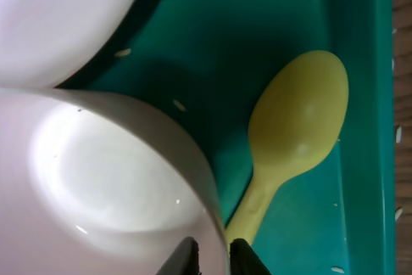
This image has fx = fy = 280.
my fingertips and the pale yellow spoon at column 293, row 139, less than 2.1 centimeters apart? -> No
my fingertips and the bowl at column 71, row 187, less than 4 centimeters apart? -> No
